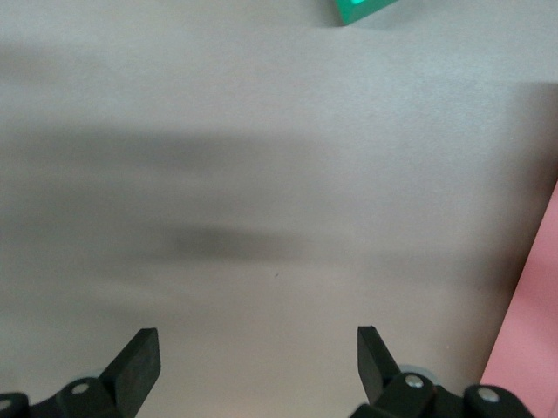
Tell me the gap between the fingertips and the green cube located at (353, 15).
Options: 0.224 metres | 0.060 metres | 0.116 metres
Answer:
0.224 metres
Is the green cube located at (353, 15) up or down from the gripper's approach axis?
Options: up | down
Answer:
up
